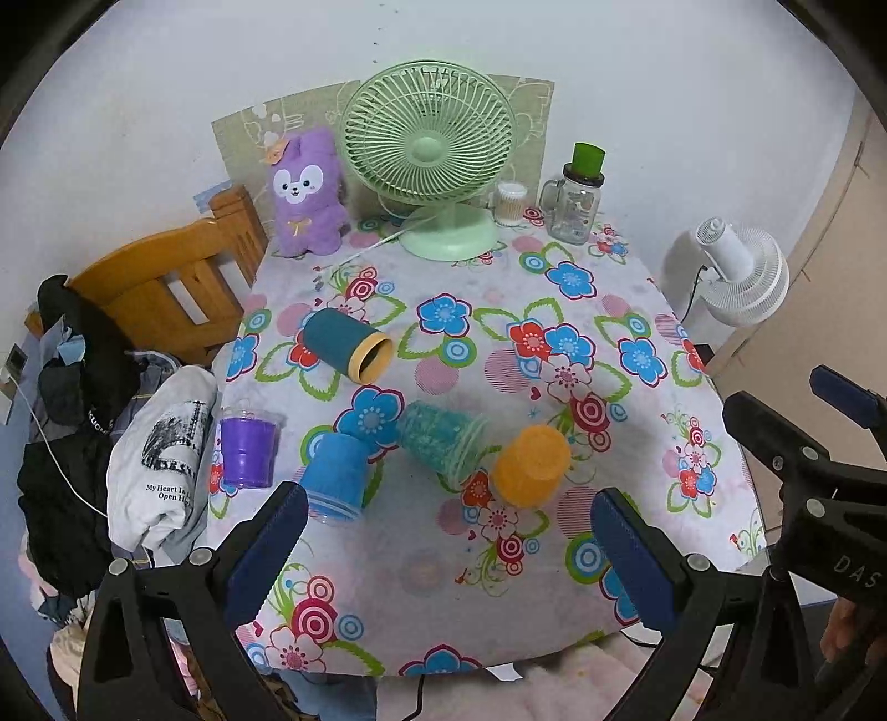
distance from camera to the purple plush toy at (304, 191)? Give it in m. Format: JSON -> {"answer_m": 0.450}
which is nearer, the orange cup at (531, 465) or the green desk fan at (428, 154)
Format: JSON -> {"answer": "orange cup"}
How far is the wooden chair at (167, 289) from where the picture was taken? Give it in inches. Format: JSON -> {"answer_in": 23.2}
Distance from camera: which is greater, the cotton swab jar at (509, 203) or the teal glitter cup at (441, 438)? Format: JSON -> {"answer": "cotton swab jar"}
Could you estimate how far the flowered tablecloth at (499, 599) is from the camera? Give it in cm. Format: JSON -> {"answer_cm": 28.3}
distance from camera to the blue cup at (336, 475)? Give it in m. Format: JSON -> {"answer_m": 0.293}
